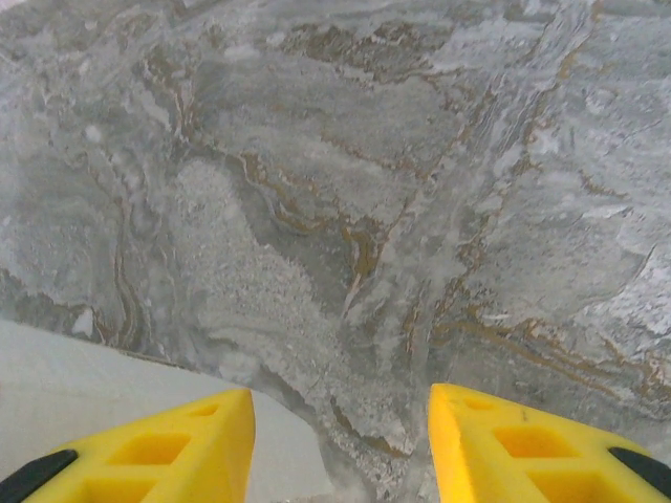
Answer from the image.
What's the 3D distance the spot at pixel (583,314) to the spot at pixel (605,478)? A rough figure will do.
4 inches

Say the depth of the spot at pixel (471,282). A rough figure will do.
7 inches

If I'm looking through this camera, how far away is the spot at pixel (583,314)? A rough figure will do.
6 inches

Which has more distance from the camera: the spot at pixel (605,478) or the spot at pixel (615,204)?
the spot at pixel (615,204)

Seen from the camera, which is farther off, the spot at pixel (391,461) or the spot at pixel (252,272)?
the spot at pixel (252,272)

